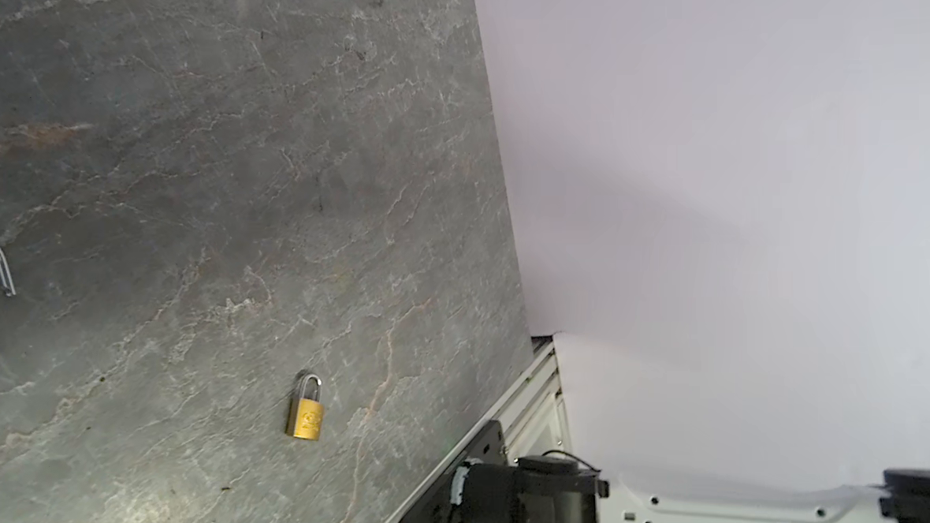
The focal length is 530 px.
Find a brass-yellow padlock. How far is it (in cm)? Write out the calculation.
Position in the image: (306, 409)
Opposite edges: (302, 439), (311, 373)
Apparent size = sqrt((311 - 302)^2 + (439 - 373)^2) = 67 px
Physical size: about 4.4 cm
Distance = focal length * physical size / apparent size = 530 * 4.4 / 67 = 34.8 cm
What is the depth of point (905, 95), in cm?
52.9
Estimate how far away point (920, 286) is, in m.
0.566
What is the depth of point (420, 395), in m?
0.495
